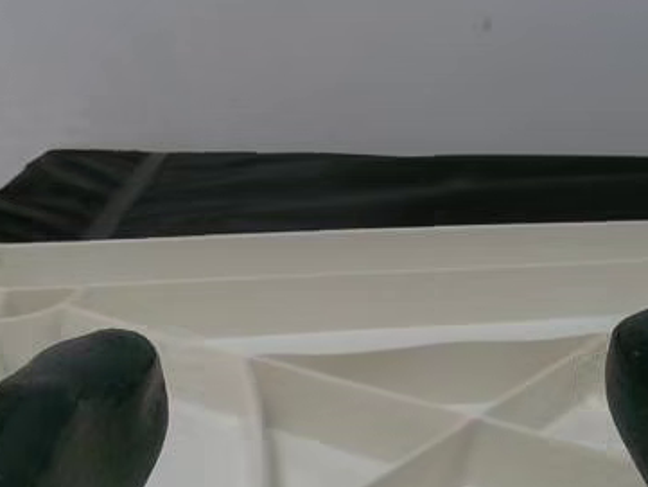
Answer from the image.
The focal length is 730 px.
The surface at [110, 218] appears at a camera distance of 18.0 inches.
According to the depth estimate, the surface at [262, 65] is 24.2 inches from the camera.
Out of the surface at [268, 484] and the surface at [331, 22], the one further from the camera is the surface at [331, 22].
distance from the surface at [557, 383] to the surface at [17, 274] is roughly 10.0 inches
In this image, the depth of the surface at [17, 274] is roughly 13.8 inches.
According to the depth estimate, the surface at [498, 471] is 10.3 inches from the camera.
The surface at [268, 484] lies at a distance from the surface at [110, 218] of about 9.9 inches.
